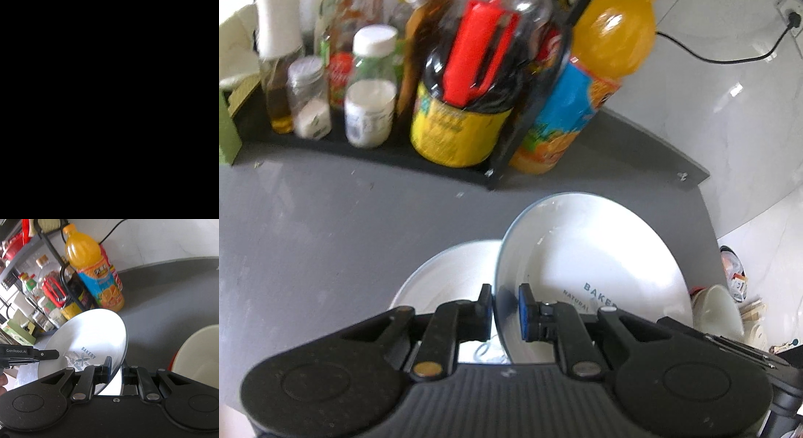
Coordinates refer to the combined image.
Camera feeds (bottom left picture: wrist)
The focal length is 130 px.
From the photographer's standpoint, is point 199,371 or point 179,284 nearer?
point 199,371

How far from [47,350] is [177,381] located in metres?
0.178

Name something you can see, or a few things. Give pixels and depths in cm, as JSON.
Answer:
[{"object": "orange juice bottle", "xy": [94, 269], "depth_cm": 27.8}, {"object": "white wall", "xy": [163, 239], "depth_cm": 31.6}, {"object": "green box", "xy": [18, 332], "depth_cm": 44.1}, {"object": "white bowl", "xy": [214, 357], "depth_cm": 15.8}]

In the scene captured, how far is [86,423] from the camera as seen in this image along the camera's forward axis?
38 millimetres

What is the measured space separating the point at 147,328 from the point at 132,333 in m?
0.040

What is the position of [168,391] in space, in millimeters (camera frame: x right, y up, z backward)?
(33, -36, -59)

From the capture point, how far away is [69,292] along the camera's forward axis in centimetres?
29.1

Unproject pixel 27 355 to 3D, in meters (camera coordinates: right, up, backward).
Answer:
(-0.119, -0.038, -0.149)

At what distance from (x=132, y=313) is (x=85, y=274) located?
0.570 feet

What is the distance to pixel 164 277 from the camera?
0.401 m

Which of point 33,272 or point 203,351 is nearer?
point 203,351

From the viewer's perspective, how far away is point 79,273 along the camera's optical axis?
11.41 inches

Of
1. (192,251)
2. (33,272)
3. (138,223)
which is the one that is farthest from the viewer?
(33,272)

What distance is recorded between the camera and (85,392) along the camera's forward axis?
5.8cm

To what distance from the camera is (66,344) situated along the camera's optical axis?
0.215 metres

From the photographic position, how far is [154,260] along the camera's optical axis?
39.4 centimetres

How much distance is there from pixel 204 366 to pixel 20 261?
2.422ft

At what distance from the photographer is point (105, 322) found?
7.48 inches
